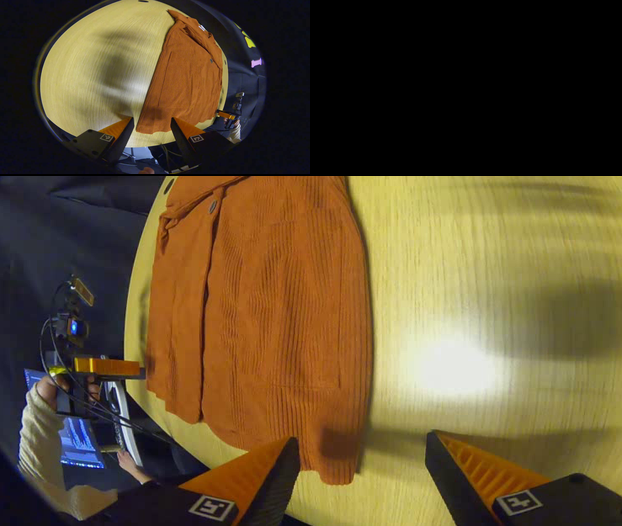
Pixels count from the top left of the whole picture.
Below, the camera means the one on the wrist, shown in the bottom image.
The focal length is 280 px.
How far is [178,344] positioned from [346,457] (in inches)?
10.55

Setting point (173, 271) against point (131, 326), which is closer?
point (173, 271)

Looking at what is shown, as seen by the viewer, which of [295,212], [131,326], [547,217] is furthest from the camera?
[131,326]

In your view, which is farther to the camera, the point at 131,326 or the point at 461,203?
the point at 131,326

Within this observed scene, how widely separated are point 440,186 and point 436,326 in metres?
0.108

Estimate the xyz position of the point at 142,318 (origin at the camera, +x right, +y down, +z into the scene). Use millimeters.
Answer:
(-383, -66, 520)

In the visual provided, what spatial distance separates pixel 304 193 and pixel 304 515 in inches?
12.65

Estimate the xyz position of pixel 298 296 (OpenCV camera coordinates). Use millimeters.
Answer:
(-10, -45, 194)

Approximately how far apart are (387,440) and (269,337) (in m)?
0.122

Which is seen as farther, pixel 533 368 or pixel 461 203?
pixel 461 203

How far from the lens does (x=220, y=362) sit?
0.851ft

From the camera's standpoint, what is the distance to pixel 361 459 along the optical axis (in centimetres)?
17.0

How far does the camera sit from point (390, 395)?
0.514ft

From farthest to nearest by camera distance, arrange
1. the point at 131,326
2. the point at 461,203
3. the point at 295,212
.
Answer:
the point at 131,326 > the point at 295,212 > the point at 461,203

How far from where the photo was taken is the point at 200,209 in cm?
31.8

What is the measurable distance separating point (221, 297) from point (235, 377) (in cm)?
9.2

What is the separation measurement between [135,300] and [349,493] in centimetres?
69.6

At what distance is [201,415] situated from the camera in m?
0.300

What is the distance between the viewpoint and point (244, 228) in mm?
246

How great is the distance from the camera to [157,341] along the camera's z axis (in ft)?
1.320

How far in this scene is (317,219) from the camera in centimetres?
18.4

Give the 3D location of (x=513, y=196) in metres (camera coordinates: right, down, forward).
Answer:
(0.116, -0.102, 0.100)

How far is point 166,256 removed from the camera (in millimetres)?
406
